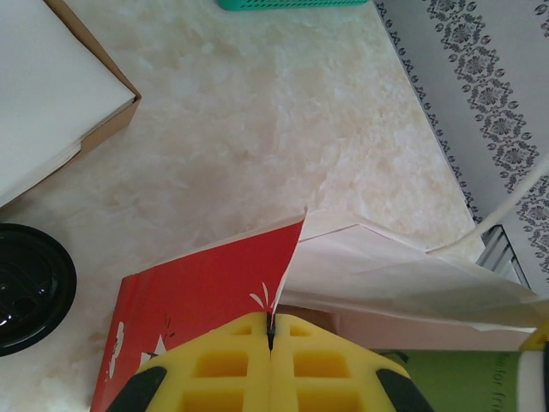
Question: moving the gripper 30 cm forward: do the fingertips end up short of the flat box at (51, 95)?
Answer: no

Question: As seen in the picture, which way should the gripper move horizontally to close the gap between itself and the black lid?
Answer: left

Question: Can you tell if your hand is to the left of the flat box at (51, 95)?
Answer: no

Question: Which vertical direction in the frame gets the black lid over to the flat box at (51, 95)?
Answer: up

